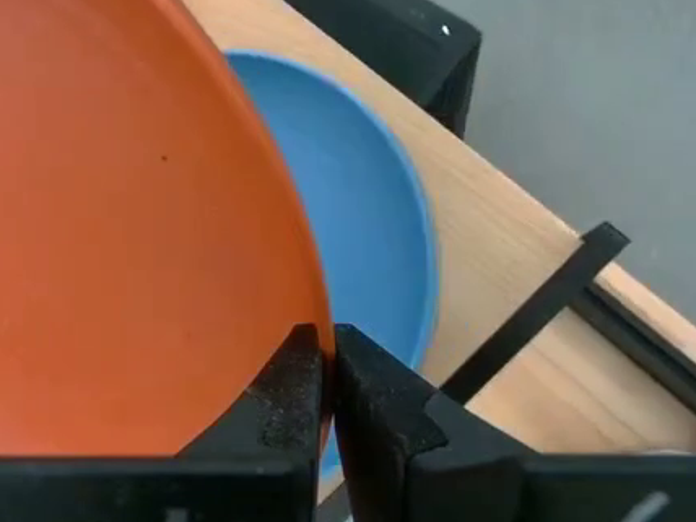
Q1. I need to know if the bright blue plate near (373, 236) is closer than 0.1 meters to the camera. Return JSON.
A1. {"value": false}

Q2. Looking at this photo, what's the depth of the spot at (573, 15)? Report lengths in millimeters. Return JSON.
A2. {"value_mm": 1239}

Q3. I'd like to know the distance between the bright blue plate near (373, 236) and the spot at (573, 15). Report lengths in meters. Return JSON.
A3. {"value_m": 1.257}

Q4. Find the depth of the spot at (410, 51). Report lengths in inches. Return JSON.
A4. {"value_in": 32.2}

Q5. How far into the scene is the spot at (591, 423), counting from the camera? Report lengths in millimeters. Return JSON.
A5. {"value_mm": 376}

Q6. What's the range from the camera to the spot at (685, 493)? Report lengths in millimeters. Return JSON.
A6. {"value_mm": 39}

